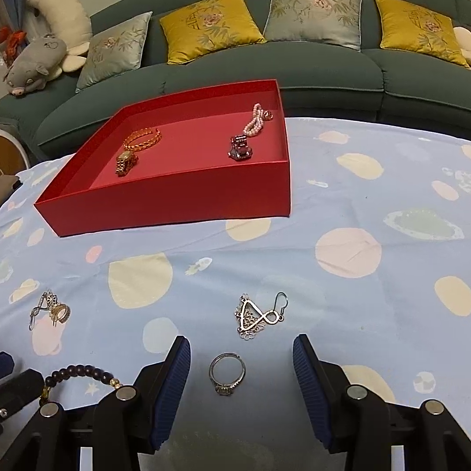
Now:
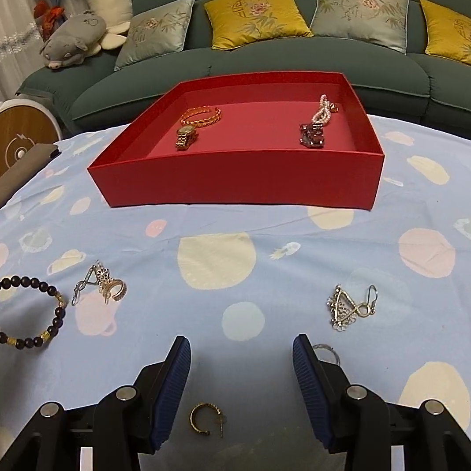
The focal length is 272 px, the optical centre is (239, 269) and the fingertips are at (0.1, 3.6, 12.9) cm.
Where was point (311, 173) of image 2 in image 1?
[232, 187]
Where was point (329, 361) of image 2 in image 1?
[237, 369]
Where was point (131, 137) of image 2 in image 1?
[74, 168]
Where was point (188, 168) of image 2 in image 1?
[123, 194]
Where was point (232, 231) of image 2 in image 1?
[153, 252]
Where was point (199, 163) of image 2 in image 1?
[134, 189]
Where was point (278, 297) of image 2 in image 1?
[190, 311]
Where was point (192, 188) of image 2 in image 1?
[128, 213]
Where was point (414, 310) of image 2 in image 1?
[329, 313]
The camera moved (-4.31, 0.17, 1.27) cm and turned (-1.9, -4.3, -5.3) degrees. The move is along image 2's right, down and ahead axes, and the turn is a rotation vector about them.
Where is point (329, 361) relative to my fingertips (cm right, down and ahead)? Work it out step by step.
Same point in image 1: (237, 369)
Lens distortion: too large to triangulate
Depth by eye ≈ 13.1 cm
Right of the camera ≈ 4.7 cm
Down from the camera ≈ 4.8 cm
From the fingertips = (right, down, depth) - fingertips = (4.7, 4.8, 13.1) - (0.1, 3.6, 12.9) = (4.6, 1.2, 0.2) cm
Between the fingers? maybe
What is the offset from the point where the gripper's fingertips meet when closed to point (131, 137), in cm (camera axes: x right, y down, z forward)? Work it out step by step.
Same point in image 1: (74, 168)
Lens distortion: too large to triangulate
Depth by eye ≈ 25.6 cm
Right of the camera ≈ -11.9 cm
Down from the camera ≈ -14.5 cm
From the fingertips = (right, down, depth) - fingertips = (-11.9, -14.5, 25.6) - (0.1, 3.6, 12.9) = (-12.0, -18.1, 12.7) cm
Between the fingers? no
